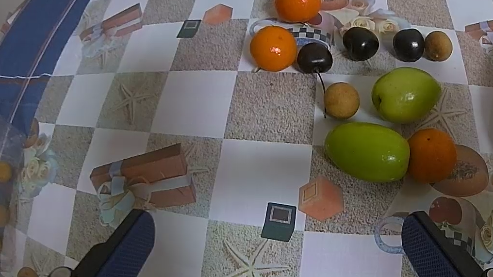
[request] Is the green mango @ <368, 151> more than 20 mm wide?
[reply] yes
[request] Hey, in this wrist-cam shot, is the green mango down or up from the small tan fruit @ <341, 99>?
[reply] down
[request] Must the green mango go left or right to be in the horizontal centre of the picture?
[reply] left
